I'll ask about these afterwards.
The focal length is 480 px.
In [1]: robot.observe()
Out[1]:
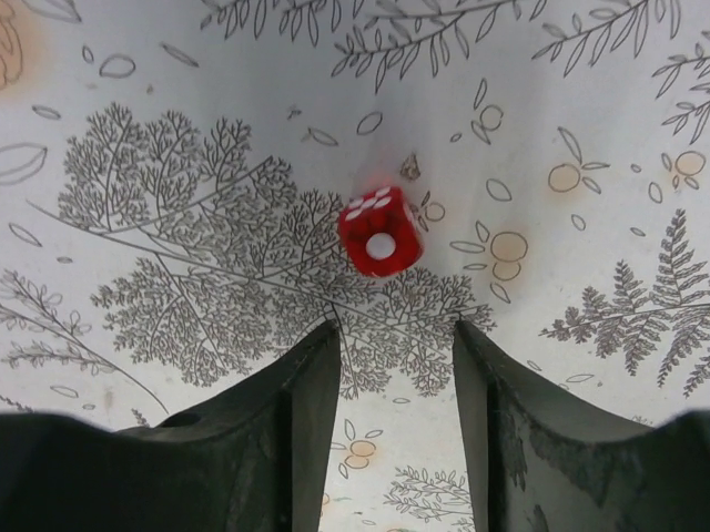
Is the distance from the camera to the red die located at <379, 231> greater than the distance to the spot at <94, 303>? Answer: No.
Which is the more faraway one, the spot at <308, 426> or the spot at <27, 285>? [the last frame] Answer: spot at <27, 285>
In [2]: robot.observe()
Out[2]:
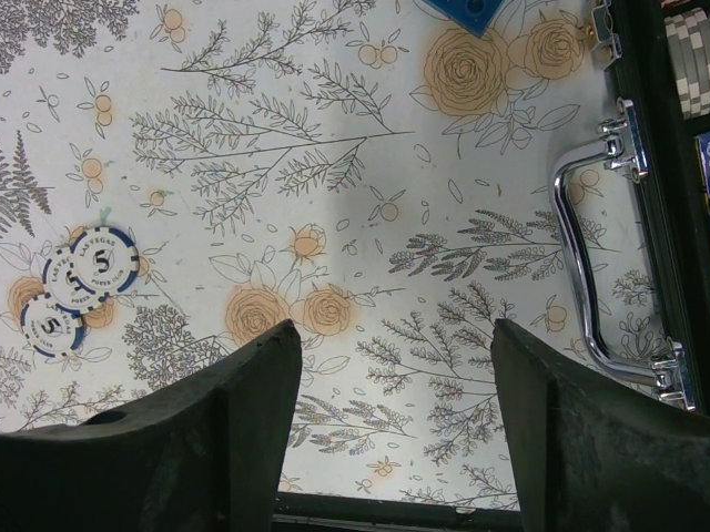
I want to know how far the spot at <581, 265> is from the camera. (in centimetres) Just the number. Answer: 22
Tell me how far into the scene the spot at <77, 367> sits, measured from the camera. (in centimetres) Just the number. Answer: 31
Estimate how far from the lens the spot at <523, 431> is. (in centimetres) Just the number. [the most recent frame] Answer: 11
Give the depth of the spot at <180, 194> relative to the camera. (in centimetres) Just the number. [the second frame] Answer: 27
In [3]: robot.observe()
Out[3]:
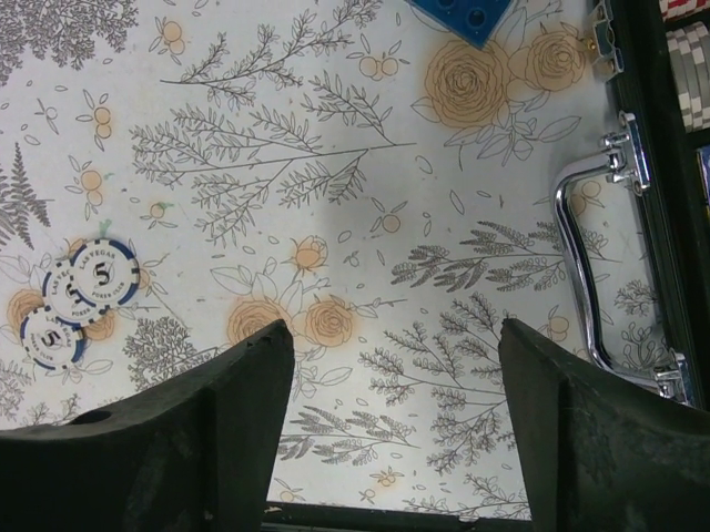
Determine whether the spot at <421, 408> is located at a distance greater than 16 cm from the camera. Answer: Yes.
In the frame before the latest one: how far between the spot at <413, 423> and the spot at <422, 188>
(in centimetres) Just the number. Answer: 13
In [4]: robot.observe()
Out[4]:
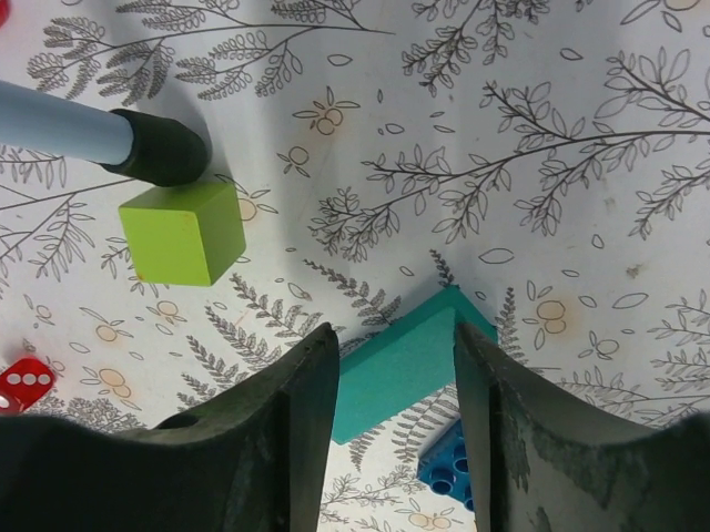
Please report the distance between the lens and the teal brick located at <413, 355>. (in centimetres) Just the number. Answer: 16
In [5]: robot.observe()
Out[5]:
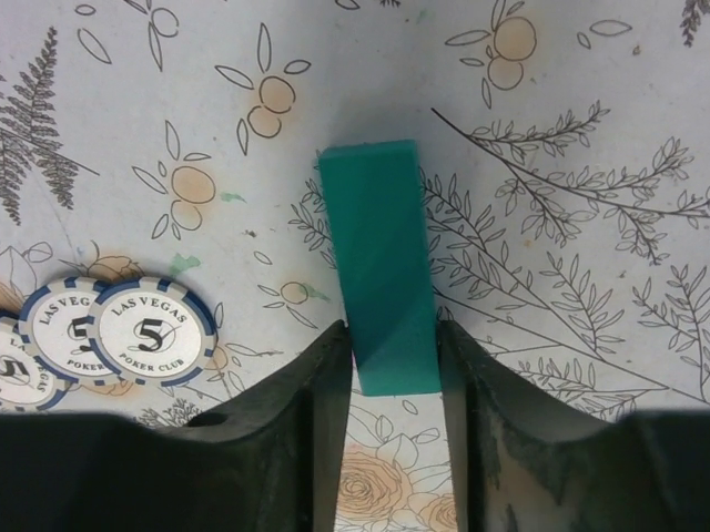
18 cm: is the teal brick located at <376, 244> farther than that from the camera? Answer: No.
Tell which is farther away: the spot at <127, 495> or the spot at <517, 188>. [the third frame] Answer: spot at <517, 188>
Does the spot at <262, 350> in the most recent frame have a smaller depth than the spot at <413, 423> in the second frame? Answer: Yes.
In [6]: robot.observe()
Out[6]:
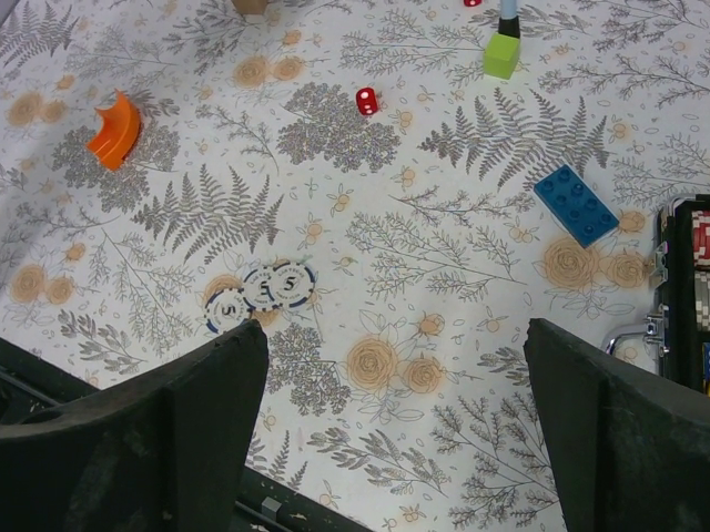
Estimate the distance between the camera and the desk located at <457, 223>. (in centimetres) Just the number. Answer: 39
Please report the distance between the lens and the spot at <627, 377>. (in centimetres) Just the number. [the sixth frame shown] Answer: 9
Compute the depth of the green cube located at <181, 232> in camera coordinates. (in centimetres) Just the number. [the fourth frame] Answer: 14
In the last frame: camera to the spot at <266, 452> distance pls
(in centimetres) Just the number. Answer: 38
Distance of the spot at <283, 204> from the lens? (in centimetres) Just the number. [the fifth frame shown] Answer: 14
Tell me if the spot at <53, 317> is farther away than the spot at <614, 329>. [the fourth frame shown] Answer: Yes.
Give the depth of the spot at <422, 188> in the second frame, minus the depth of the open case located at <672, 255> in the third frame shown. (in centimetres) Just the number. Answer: 6
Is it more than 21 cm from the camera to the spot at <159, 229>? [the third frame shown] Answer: Yes.
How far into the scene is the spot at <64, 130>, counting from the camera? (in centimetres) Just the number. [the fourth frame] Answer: 11
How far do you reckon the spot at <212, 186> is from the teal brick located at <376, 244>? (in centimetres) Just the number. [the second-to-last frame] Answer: 5
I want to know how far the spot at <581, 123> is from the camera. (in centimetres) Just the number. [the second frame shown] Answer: 22
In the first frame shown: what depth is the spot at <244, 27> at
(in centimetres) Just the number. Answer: 11
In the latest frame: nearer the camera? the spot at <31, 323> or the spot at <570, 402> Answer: spot at <570, 402>
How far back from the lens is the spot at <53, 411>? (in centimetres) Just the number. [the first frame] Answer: 18
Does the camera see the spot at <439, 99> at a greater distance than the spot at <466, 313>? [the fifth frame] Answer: No.
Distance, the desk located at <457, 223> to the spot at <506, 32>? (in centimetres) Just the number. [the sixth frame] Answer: 18
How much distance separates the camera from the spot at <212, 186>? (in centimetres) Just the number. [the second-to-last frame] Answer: 14
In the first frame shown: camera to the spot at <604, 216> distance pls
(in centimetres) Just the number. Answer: 13
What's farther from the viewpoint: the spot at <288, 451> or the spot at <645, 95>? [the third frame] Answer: spot at <288, 451>
